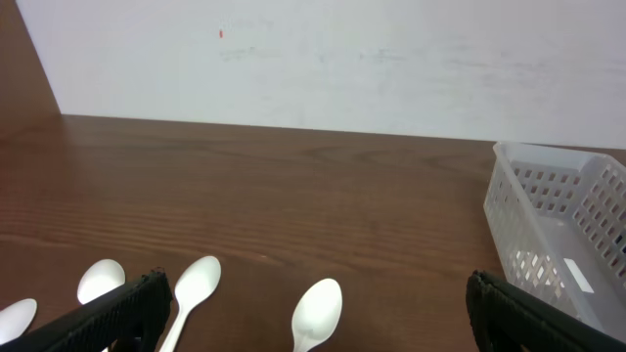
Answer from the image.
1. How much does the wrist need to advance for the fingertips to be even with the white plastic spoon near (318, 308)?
Approximately 0.121 m
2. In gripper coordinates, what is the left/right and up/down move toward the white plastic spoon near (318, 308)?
Right: 0.003 m, down: 0.146 m
